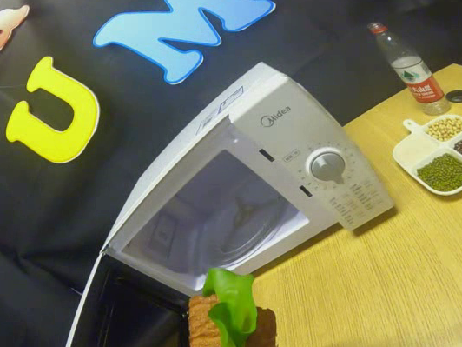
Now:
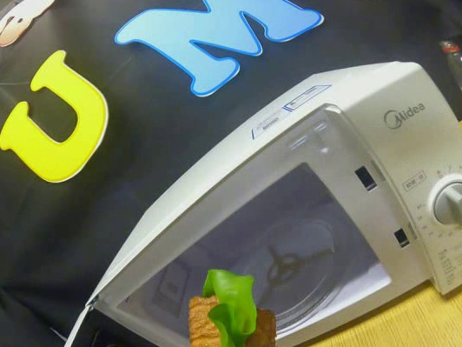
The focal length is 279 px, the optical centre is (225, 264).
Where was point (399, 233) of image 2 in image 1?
[302, 188]
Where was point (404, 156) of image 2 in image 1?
[281, 141]
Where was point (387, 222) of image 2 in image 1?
[292, 181]
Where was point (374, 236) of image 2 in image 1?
[286, 191]
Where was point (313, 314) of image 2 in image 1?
[258, 248]
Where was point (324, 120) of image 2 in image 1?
[230, 123]
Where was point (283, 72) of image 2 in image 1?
[242, 58]
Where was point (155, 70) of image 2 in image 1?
[131, 65]
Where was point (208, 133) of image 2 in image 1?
[183, 113]
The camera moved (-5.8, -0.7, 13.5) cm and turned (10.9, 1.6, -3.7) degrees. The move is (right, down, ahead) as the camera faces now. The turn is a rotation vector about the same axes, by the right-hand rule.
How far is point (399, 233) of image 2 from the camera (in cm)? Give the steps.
In image 1: (302, 188)
Lens distortion: too large to triangulate
Depth: about 21.1 cm
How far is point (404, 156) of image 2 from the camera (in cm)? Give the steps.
In image 1: (281, 141)
Lens distortion: too large to triangulate
Depth: about 14.1 cm
